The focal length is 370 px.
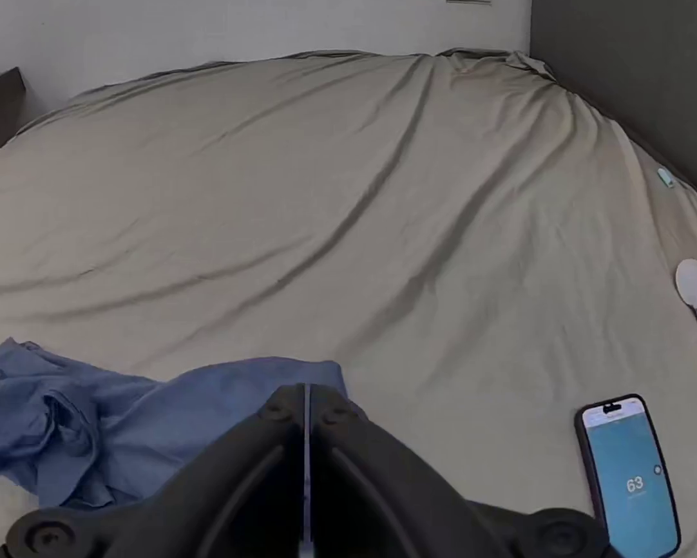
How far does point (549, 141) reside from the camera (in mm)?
627

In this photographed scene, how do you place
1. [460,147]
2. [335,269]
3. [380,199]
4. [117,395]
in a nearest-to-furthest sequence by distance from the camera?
[117,395] < [335,269] < [380,199] < [460,147]

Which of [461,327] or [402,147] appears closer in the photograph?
[461,327]

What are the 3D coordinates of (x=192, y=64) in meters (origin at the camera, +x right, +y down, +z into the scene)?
(-0.602, -0.839, 1.179)

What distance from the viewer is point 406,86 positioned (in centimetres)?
86.4

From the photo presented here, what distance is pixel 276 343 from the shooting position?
0.35 meters

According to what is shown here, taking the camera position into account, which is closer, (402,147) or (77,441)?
(77,441)

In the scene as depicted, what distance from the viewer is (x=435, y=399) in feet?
1.00

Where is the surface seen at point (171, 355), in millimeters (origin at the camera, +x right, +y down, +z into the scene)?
(-173, 80, 333)

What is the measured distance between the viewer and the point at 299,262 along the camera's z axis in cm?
41.9

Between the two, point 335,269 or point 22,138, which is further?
point 22,138

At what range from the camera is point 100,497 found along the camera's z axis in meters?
0.21

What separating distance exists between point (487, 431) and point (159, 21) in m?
1.57

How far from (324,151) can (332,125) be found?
0.11 m

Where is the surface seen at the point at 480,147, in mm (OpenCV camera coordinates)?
(243, -231, 611)

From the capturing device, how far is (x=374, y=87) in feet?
2.84

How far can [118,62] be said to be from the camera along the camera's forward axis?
44.48 inches

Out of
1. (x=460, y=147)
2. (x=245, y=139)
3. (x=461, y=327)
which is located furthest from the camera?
(x=245, y=139)

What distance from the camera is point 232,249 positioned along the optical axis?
44.1 centimetres

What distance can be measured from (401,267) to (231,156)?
40.2cm

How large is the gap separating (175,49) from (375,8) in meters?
0.79

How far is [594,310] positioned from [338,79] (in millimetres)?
882

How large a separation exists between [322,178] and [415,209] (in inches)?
6.25
